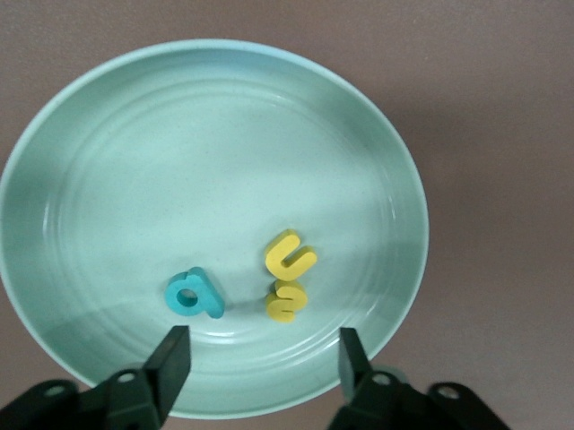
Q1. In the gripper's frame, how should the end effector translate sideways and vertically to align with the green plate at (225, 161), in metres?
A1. It's 0.020 metres to the left and 0.085 metres up in the gripper's frame.

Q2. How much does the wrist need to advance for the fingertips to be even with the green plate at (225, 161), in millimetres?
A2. 14 millimetres forward.

